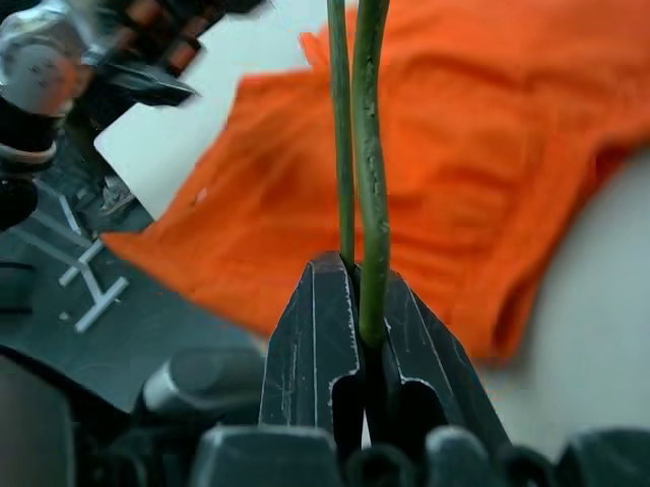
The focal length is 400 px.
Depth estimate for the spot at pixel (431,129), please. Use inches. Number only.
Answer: 10.3
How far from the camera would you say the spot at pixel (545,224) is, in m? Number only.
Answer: 0.192
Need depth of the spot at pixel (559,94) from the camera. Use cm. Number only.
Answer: 22.8
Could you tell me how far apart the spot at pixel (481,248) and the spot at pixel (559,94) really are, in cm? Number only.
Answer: 10.6
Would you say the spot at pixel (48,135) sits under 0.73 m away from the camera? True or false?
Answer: true
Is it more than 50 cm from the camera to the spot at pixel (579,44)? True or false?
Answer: false
